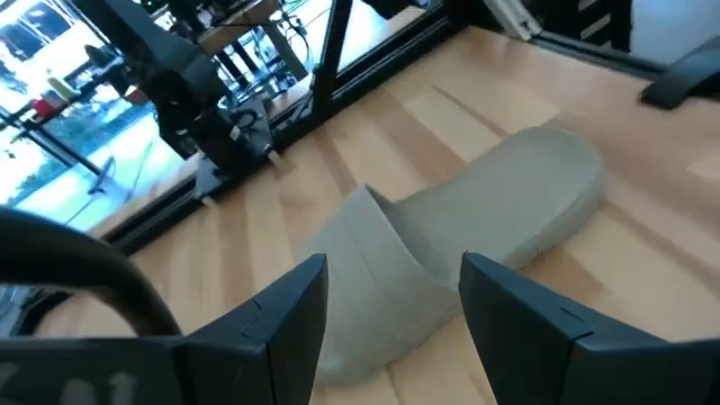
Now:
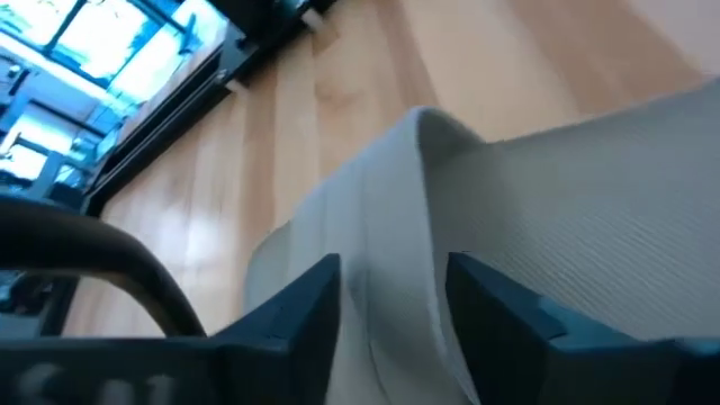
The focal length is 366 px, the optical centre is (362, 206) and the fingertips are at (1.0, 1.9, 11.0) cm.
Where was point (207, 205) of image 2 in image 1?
[186, 285]
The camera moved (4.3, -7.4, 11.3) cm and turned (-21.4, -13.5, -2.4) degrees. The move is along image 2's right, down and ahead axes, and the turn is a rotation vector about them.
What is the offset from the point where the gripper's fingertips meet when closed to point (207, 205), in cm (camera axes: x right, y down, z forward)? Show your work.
Same point in image 1: (186, 285)
Lens distortion: small
With the camera's turn undone = (186, 285) rotated by (21.4, 13.5, 2.4) degrees = (284, 140)
Shift in x = 284 − 207 = 77 px
Pixels from centre = 284 − 362 = -78 px
Depth = (focal length × move right − pixels from centre × move ahead) / shift = (366 × 4.3 − (-78) × 11.3) / 77 = (1573.8 − (-881.4)) / 77 = 2455.2 / 77 = 31.9 cm
Right of the camera = (x − centre x) × depth / focal length = (207 − 362) × 31.9 / 366 = -13.5 cm
Down from the camera = (y − centre y) × depth / focal length = (205 − 206) × 31.9 / 366 = -0.1 cm
From the fingertips = (right, down, depth) − fingertips = (-13.5, -0.1, 31.9) − (1.0, 1.9, 11.0) = (-14.5, -2.0, 20.9) cm
Between the fingers? no
